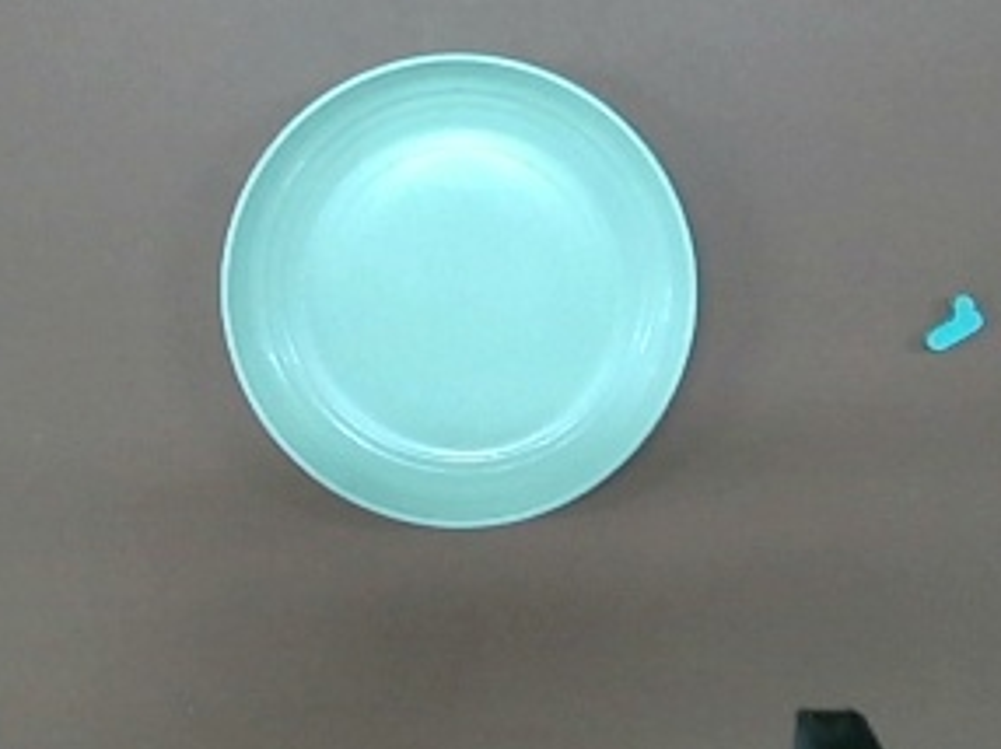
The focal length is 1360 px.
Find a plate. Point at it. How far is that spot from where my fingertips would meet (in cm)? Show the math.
Where the fingertips would meet: pixel (398, 741), depth: about 16.4 cm
Plate: pixel (460, 267), depth: about 58.1 cm
Ahead = object depth - fingertip depth = 58.1 - 16.4 = 41.7 cm
Right of the fingertips: about 0.1 cm
Down from the fingertips: about -4.6 cm
Straight-line distance = sqrt(ahead^2 + right^2 + down^2) = sqrt(41.7^2 + 0.1^2 + (-4.6)^2) = 42.0 cm
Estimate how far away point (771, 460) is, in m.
0.587
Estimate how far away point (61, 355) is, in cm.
59.5
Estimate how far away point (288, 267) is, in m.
0.577
